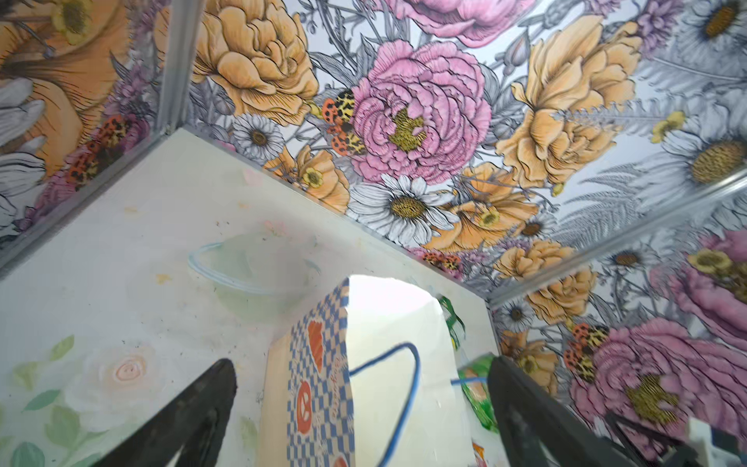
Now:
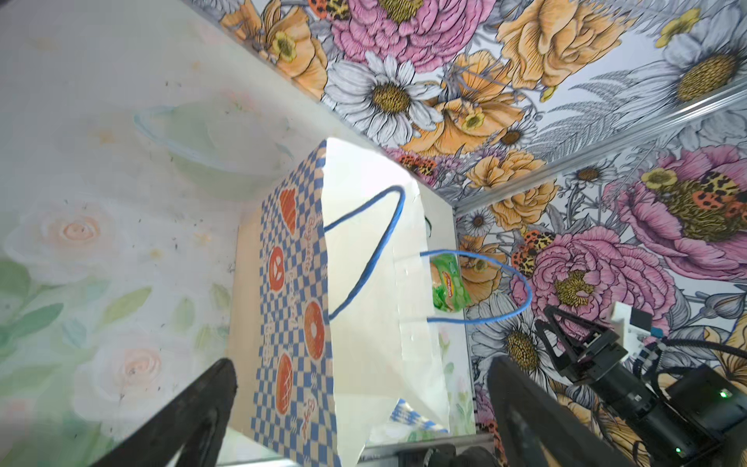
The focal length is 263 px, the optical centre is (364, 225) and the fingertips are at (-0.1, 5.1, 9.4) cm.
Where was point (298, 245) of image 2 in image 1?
[325, 386]
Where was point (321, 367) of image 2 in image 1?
out of view
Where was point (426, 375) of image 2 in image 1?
out of view
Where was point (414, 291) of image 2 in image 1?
[449, 429]
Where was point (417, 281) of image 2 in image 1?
[451, 416]
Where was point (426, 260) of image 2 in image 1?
[458, 389]
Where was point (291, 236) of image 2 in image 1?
[319, 373]
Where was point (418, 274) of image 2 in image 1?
[451, 408]
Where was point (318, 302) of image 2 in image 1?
[345, 459]
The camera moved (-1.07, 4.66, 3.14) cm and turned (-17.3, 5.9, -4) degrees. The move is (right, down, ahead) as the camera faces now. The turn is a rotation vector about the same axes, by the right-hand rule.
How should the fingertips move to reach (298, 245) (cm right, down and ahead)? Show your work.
Match in image 1: (325, 386)
Lens distortion: small, but non-square pixels can throw off triangulation
Estimated depth ≈ 27.4 cm
Right of the camera = (x − centre x) × depth / focal length = (298 − 364) × 27.4 / 263 = -6.9 cm
Down from the camera = (y − centre y) × depth / focal length = (245 − 225) × 27.4 / 263 = 2.1 cm
From the fingertips = (right, down, depth) − fingertips = (-6.9, 2.1, 27.4) − (-0.1, 5.1, 9.4) = (-6.8, -3.0, 18.0) cm
Would the fingertips close on that exact spot? no
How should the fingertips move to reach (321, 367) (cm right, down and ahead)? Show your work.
Match in image 1: out of view, so can't triangulate
Estimated depth ≈ 22.0 cm
Right of the camera ≈ -3.6 cm
Down from the camera ≈ 11.2 cm
From the fingertips = (right, down, depth) − fingertips = (-3.6, 11.2, 22.0) − (-0.1, 5.1, 9.4) = (-3.5, 6.1, 12.6) cm
Would the fingertips close on that exact spot? no
